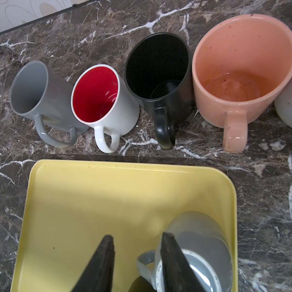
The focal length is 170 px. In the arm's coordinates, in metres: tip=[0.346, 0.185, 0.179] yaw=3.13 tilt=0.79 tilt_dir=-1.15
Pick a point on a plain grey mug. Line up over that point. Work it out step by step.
Plain grey mug: pixel (196, 227)
Going straight down, the gripper lands at: (180, 210)
Error right in the picture ≈ 0.026 m
Error up in the picture ≈ -0.009 m
Picture right, in the arm's axes = (cos(yaw), sin(yaw)) = (cos(3.13), sin(3.13)) = (-1.000, 0.012)
Picture up, in the arm's axes = (-sin(yaw), cos(yaw)) = (-0.012, -1.000)
Move = error right × picture right + error up × picture up = 0.026 × (-1.000, 0.012) + (-0.009) × (-0.012, -1.000) = (-0.026, 0.009) m
Target = tip + move = (0.346, 0.185) + (-0.026, 0.009) = (0.320, 0.194) m
Distance to move = √((-0.026)² + 0.009²) = 0.028 m
Lined up before moving (within 0.02 m)? 0.028 ≥ 0.02, so no
